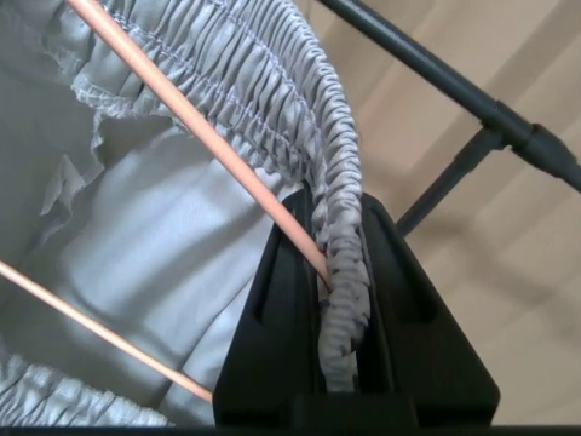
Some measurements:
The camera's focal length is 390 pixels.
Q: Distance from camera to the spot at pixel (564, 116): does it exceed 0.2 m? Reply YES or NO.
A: YES
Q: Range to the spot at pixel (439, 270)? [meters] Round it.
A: roughly 0.64 m
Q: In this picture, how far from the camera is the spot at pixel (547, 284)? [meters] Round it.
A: roughly 0.59 m
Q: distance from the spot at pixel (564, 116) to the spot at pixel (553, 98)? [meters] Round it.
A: roughly 0.03 m
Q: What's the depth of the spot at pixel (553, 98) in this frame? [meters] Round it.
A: roughly 0.45 m
